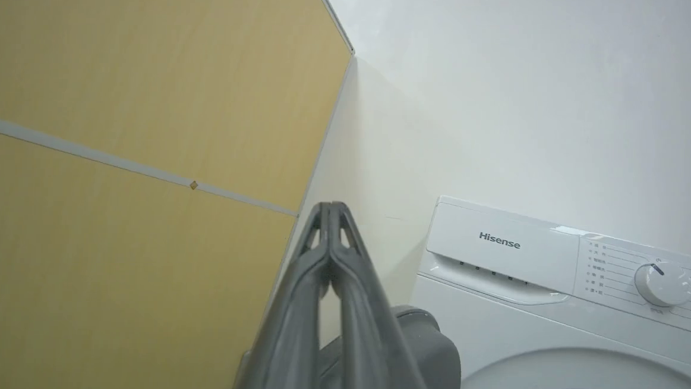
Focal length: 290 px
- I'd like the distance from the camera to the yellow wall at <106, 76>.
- Roughly 45.5 cm.
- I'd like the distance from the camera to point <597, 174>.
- Roughly 82.2 cm.
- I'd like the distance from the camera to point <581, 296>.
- Roughly 39.0 cm.
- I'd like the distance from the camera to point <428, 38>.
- Roughly 105.0 cm.
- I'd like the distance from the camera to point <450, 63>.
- Roughly 101.3 cm.
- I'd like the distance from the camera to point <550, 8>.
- Roughly 92.6 cm.
